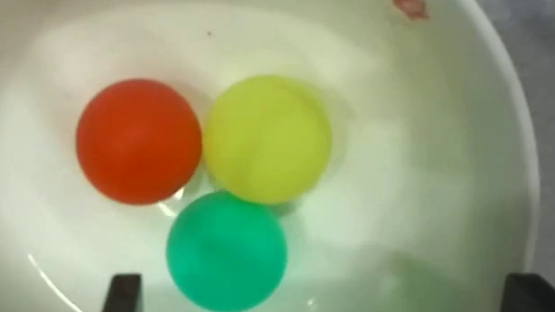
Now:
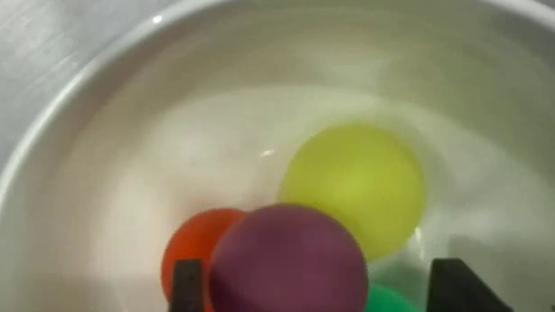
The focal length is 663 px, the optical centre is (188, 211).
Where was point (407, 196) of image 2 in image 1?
[260, 95]
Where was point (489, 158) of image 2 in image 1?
[336, 52]
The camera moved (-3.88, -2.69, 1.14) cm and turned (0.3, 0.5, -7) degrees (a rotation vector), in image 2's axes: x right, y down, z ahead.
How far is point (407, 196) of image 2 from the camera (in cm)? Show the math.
Match in image 1: (260, 95)
Lens distortion: small
Without the rotation = (260, 95) rotated by (-0.3, -0.5, 7) degrees = (267, 108)
Disparity in x = 267 − 407 = -140 px
Pixels from centre = 267 − 188 = 79 px
Depth = (focal length × move right − pixels from centre × move ahead) ÷ disparity = (663 × (-3.88) − 79 × 1.14) ÷ (-140) = (-2572.44 − 90.06) ÷ (-140) = -2662.5 ÷ (-140) = 19.0 cm
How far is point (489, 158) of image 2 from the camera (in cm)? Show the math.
Match in image 1: (336, 52)
Lens distortion: small
Without the rotation = (336, 52) rotated by (-0.3, -0.5, 7) degrees = (348, 75)
Disparity in x = 348 − 489 = -141 px
Pixels from centre = 348 − 188 = 160 px
Depth = (focal length × move right − pixels from centre × move ahead) ÷ disparity = (663 × (-3.88) − 160 × 1.14) ÷ (-141) = (-2572.44 − 182.4) ÷ (-141) = -2754.84 ÷ (-141) = 19.5 cm
